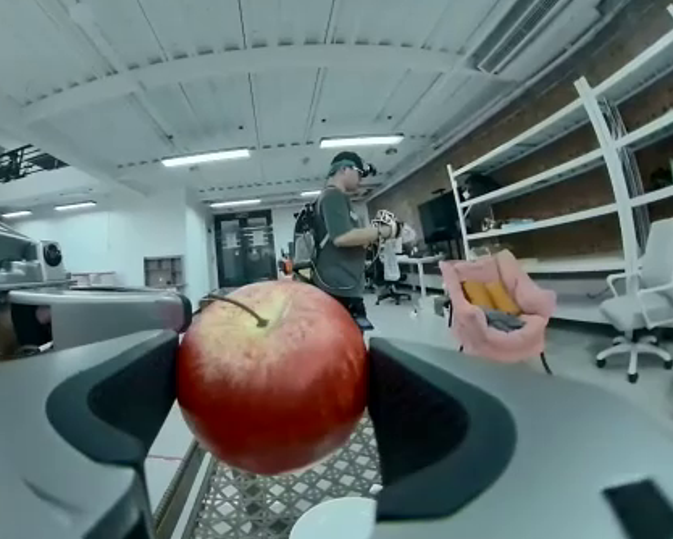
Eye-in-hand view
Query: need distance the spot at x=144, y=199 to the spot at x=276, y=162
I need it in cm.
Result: 259.0 cm
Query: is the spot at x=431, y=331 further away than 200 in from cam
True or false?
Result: False
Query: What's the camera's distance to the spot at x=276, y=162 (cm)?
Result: 356.1 cm
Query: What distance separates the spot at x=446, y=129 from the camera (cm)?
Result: 338.4 cm
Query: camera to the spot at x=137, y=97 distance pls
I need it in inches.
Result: 53.6 in
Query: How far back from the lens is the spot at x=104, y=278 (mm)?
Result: 3169 mm
